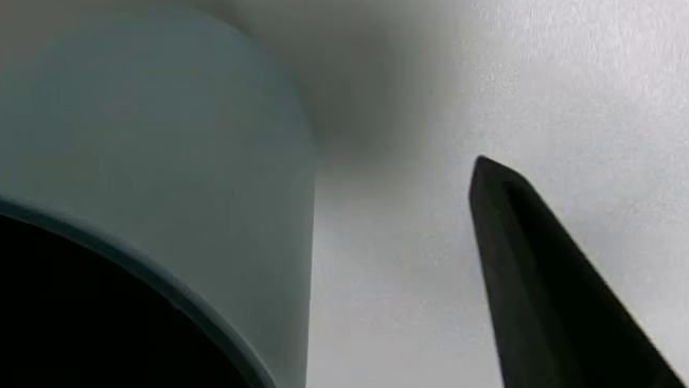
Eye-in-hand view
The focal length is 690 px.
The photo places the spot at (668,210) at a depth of 18.0 centimeters.
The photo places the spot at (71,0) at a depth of 15.6 centimeters.
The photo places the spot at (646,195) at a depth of 17.9 centimeters.
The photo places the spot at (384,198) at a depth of 17.8 centimeters.
